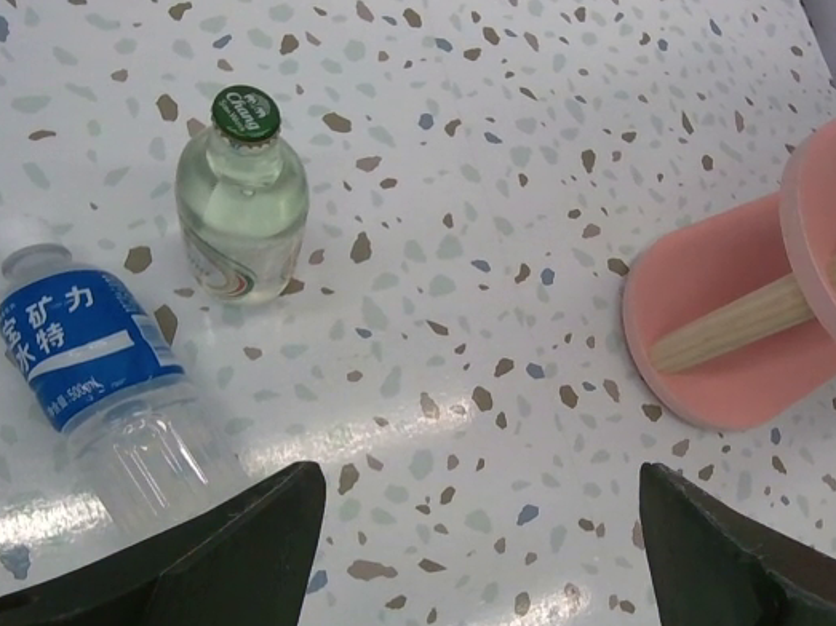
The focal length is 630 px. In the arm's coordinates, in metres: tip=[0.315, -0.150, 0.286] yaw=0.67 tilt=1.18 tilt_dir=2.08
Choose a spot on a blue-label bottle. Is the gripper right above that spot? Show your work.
Blue-label bottle: at (96, 360)
Where the gripper would land: (332, 534)
Gap right in the picture ≈ -0.129 m
Gap up in the picture ≈ 0.078 m
Picture right, in the arm's axes = (cos(yaw), sin(yaw)) = (cos(0.67), sin(0.67)) = (0.784, 0.621)
Picture up, in the arm's axes = (-sin(yaw), cos(yaw)) = (-0.621, 0.784)
Move = gap right * picture right + gap up * picture up = -0.129 * (0.784, 0.621) + 0.078 * (-0.621, 0.784) = (-0.150, -0.019) m
Target = tip + move = (0.315, -0.150) + (-0.150, -0.019) = (0.165, -0.169) m
Distance to move = sqrt((-0.150)^2 + (-0.019)^2) = 0.151 m
Lined up (within 0.02 m)? 0.151 >= 0.02, so no
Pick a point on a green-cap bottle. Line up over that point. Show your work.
Green-cap bottle: at (238, 208)
Where the gripper would land: (332, 534)
Gap right in the picture ≈ -0.071 m
Gap up in the picture ≈ 0.142 m
Picture right, in the arm's axes = (cos(yaw), sin(yaw)) = (cos(0.67), sin(0.67)) = (0.784, 0.621)
Picture up, in the arm's axes = (-sin(yaw), cos(yaw)) = (-0.621, 0.784)
Move = gap right * picture right + gap up * picture up = -0.071 * (0.784, 0.621) + 0.142 * (-0.621, 0.784) = (-0.144, 0.067) m
Target = tip + move = (0.315, -0.150) + (-0.144, 0.067) = (0.171, -0.083) m
Distance to move = sqrt((-0.144)^2 + 0.067^2) = 0.159 m
Already lined up (within 0.02 m)? 0.159 >= 0.02, so no
